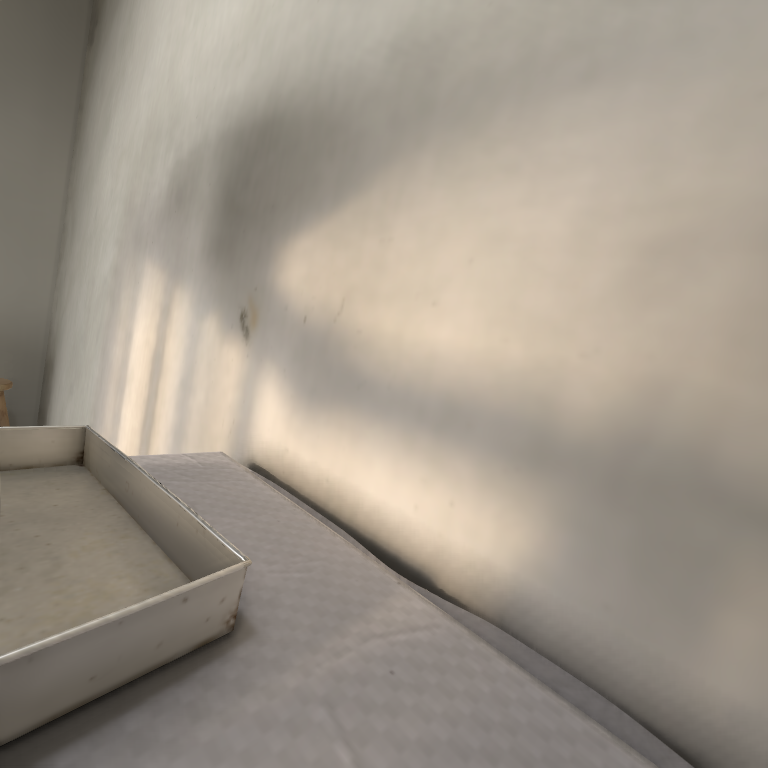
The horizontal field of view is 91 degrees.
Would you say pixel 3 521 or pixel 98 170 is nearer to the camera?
pixel 3 521

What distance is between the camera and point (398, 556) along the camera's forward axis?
32.6 centimetres

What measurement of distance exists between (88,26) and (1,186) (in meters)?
0.983

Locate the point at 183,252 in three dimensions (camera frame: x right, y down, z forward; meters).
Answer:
(-0.404, -0.265, 0.748)

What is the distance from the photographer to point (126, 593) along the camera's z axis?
208 millimetres

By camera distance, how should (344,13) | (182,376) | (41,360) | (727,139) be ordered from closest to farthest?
1. (727,139)
2. (344,13)
3. (182,376)
4. (41,360)

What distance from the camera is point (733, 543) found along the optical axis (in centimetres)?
18.7

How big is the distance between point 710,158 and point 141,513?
429 millimetres

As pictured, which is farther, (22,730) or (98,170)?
(98,170)

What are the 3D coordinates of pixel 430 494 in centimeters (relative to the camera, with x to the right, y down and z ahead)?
(3.9, 9.2, 30.9)

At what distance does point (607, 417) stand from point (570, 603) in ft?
0.390

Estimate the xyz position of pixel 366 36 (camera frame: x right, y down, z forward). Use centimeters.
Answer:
(-1.9, -38.7, 41.4)

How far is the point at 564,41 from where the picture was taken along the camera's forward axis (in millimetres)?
264

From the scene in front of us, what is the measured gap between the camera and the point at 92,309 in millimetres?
1320

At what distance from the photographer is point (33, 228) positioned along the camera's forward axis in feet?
6.469

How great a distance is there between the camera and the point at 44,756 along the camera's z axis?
13.0 centimetres

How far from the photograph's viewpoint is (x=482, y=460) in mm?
281

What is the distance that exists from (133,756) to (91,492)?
238mm

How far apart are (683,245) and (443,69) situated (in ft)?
0.880

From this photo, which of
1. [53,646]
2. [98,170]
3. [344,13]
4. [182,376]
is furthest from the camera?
[98,170]

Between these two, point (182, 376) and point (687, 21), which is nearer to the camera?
point (687, 21)

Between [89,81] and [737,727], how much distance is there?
283.6 cm

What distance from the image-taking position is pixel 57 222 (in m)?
2.034
